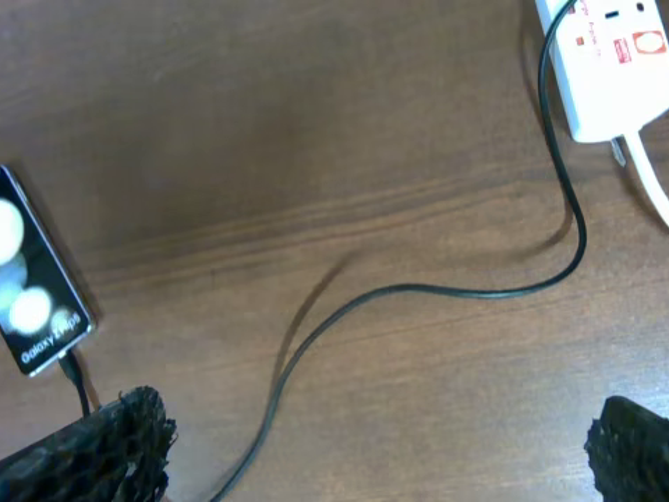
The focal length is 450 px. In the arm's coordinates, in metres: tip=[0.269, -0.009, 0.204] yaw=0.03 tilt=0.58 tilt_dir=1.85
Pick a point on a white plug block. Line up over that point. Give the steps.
White plug block: at (613, 57)
Where the gripper would land: (437, 345)
Gap right in the image ~ 0.113 m
Gap up in the image ~ 0.179 m
Image right, in the arm's axes = (cos(yaw), sin(yaw)) = (cos(0.03), sin(0.03)) = (1.000, 0.030)
Image up, in the arm's axes = (-sin(yaw), cos(yaw)) = (-0.030, 1.000)
Move = gap right * image right + gap up * image up = 0.113 * (1.000, 0.030) + 0.179 * (-0.030, 1.000) = (0.108, 0.182) m
Target = tip + move = (0.269, -0.009) + (0.108, 0.182) = (0.377, 0.173) m
Length of the move = sqrt(0.108**2 + 0.182**2) = 0.212 m
Lined up before moving (within 0.02 m)? 0.212 >= 0.02, so no
